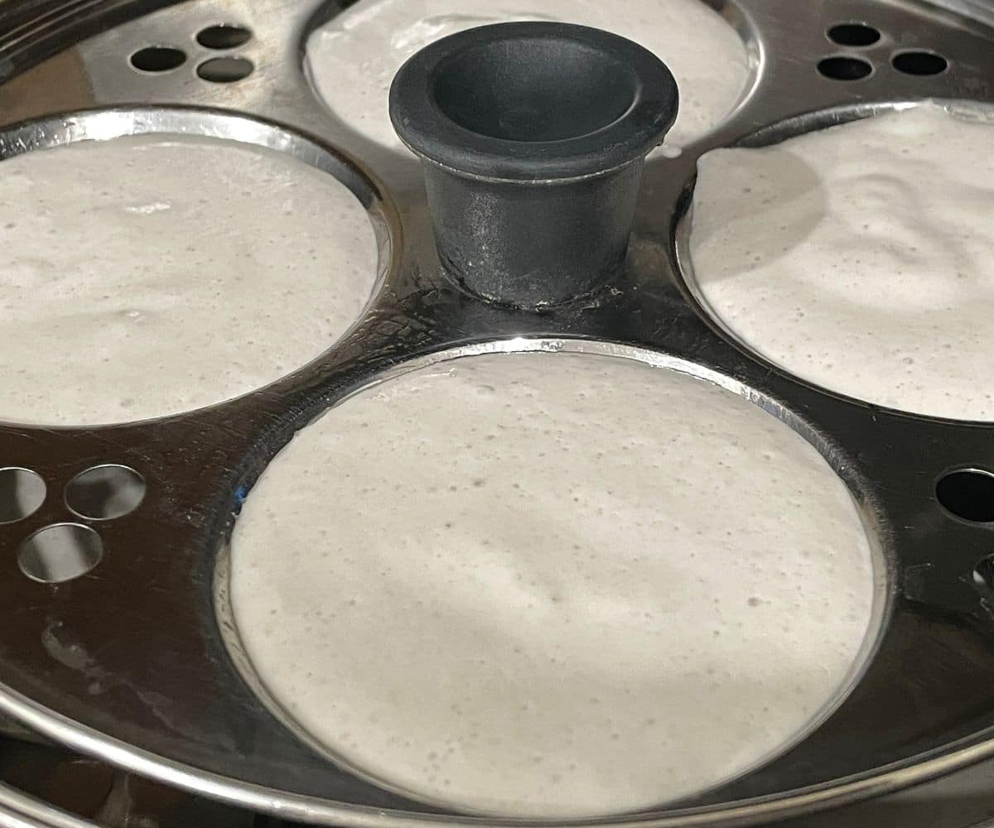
> From the image, estimate how long the round hole at (533, 89) really is. I need it in cm.
Approximately 2.8 cm.
> For my lab report, what is the width of the white batter at (548, 583)? I need it in cm.
Around 7.4 cm, I'd say.
> Tell which is farther away: the round hole at (533, 89) or the white batter at (548, 583).
Farther: the round hole
